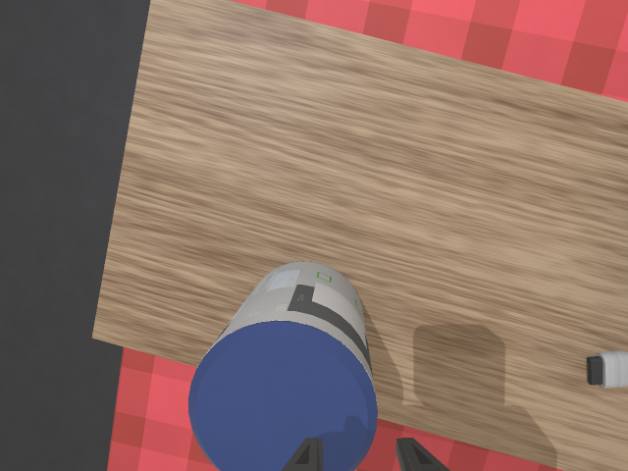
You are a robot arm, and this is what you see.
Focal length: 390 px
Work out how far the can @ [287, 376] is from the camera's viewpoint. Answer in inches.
The depth is 5.7in.

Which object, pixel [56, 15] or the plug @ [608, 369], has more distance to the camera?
I'd go with pixel [56, 15].

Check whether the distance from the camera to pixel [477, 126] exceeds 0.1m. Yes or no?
yes

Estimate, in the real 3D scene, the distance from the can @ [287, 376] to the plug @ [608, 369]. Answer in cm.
Close to 21.3cm.

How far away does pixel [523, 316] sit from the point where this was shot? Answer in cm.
It's 24.8cm away.

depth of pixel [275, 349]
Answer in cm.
Close to 14.5cm.

